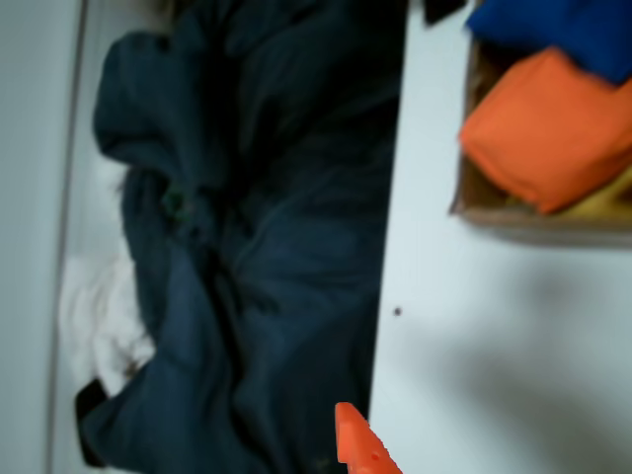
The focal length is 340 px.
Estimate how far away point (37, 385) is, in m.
0.924
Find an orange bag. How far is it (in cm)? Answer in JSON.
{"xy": [549, 133], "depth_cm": 13.9}
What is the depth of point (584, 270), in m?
0.213
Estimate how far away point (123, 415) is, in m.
0.707
